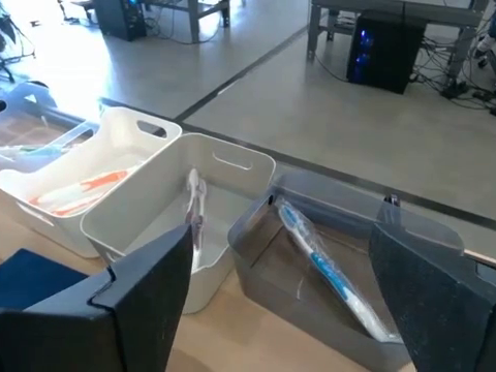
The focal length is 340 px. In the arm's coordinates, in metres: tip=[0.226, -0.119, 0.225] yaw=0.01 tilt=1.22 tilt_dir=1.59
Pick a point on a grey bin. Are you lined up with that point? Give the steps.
Grey bin: pixel (289, 274)
Where the gripper would land, going straight down: below the picture
Gap right in the picture: about 0.015 m
Gap up in the picture: about 0.146 m
Picture right, in the arm's axes = (cos(yaw), sin(yaw)) = (cos(0.01), sin(0.01)) = (1.000, 0.010)
Picture up, in the arm's axes = (-sin(yaw), cos(yaw)) = (-0.010, 1.000)
Move = gap right * picture right + gap up * picture up = 0.015 * (1.000, 0.010) + 0.146 * (-0.010, 1.000) = (0.014, 0.146) m
New position = tip + move = (0.226, -0.119) + (0.014, 0.146) = (0.240, 0.027) m
Distance to move = sqrt(0.014^2 + 0.146^2) = 0.147 m
Lined up (within 0.02 m)? 0.147 >= 0.02, so no
